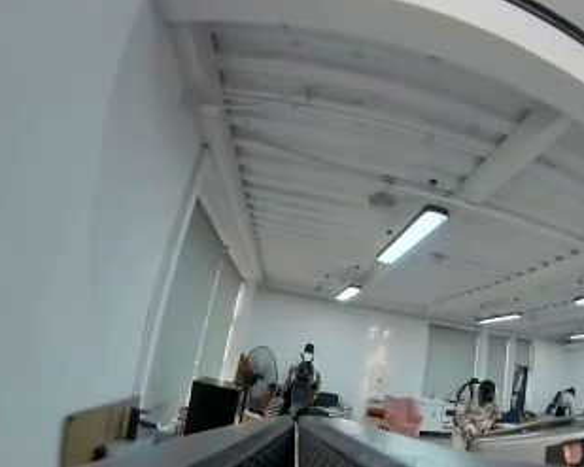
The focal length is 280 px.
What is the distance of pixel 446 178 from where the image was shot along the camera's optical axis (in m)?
2.15

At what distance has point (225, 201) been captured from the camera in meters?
2.79

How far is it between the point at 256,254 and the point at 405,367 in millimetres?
3501

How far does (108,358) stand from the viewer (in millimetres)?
1133

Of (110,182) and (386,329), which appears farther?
(386,329)

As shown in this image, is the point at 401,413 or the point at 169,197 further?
the point at 401,413

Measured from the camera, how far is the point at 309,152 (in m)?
2.25

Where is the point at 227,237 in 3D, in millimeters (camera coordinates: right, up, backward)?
(-792, -37, -3478)

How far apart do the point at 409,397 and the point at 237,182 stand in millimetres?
5006

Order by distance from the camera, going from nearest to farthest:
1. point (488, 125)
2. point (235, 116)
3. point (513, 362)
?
point (488, 125) → point (235, 116) → point (513, 362)

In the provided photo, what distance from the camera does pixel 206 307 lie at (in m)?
3.29

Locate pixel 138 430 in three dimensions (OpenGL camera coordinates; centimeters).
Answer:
(-89.7, -110.5, -127.3)

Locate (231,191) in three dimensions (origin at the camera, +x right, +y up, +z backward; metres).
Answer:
(-0.552, 0.389, -2.609)

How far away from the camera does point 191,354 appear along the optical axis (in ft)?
9.53

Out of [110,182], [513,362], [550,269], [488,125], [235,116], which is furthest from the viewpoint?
[513,362]

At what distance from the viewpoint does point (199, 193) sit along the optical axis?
7.979 ft

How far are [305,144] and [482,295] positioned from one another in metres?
4.16

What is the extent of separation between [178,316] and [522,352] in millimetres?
6287

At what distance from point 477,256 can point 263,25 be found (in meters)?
3.38

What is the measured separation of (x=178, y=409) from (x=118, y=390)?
1833 mm

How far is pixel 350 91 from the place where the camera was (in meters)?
1.66

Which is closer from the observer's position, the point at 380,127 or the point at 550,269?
the point at 380,127

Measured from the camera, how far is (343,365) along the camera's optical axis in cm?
474.7
